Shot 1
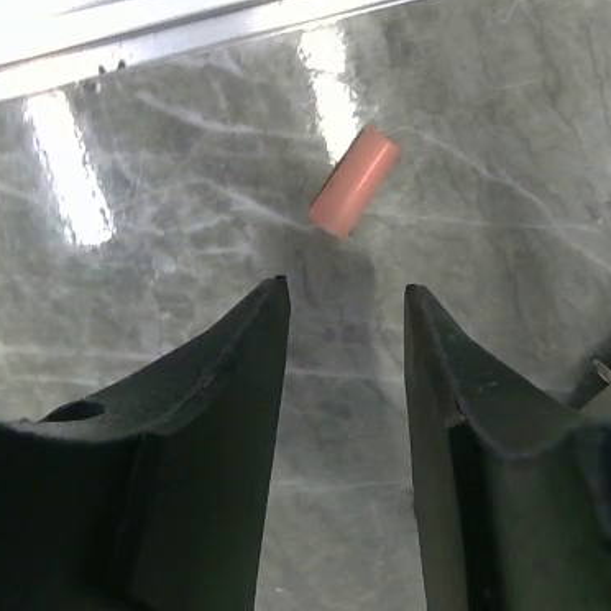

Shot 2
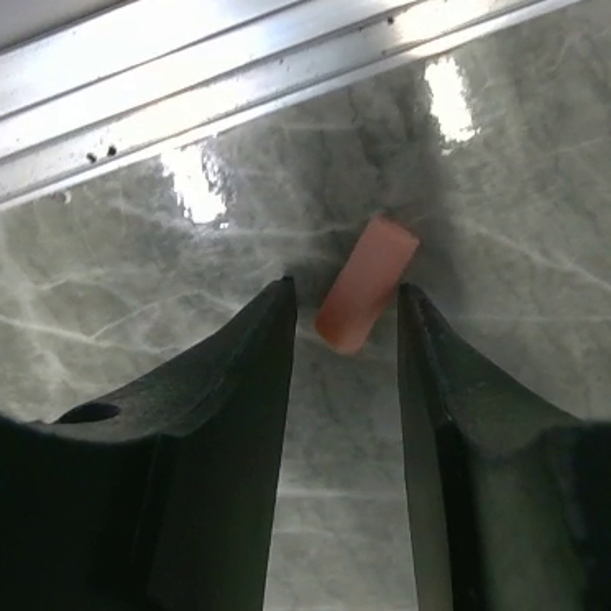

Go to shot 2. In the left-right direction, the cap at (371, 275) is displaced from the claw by 0.6 centimeters to the right.
